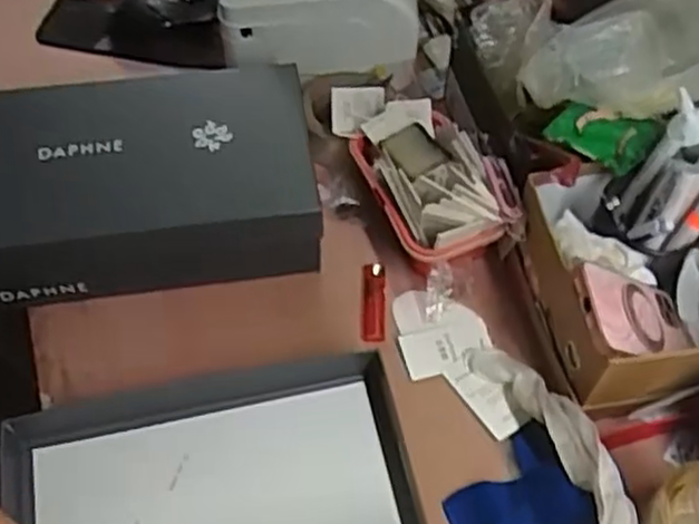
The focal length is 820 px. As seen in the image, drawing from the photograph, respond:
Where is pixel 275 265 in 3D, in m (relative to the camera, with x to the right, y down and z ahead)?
(-0.066, 0.004, 0.739)

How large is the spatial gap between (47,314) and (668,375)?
1.725ft

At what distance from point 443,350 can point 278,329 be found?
0.500 feet

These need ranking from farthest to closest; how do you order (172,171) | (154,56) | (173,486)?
(154,56) > (172,171) > (173,486)

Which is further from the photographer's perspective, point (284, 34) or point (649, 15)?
point (284, 34)

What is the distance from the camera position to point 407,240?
2.389ft

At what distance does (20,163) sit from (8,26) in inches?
23.58

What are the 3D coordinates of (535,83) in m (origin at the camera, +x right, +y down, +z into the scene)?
(0.164, -0.157, 0.722)

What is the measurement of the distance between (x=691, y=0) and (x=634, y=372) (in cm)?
34.8

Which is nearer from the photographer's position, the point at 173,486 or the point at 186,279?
the point at 173,486

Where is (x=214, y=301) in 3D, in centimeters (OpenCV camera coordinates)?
(-12.2, 3.6, 74.5)

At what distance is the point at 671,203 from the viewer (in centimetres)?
63.1

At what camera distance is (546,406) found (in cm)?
63.0

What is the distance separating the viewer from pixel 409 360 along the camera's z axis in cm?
70.8

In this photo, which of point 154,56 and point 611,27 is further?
point 154,56

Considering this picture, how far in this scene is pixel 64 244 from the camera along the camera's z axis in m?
0.660

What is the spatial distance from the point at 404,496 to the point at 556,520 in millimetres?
118

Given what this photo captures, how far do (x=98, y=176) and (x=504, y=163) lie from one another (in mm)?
352

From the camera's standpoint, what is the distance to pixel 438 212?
69.5 centimetres

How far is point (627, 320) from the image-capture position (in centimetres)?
59.9

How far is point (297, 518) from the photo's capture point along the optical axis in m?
0.630

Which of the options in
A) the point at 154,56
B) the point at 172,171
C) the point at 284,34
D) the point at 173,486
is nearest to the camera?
the point at 173,486

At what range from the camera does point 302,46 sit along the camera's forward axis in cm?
80.0
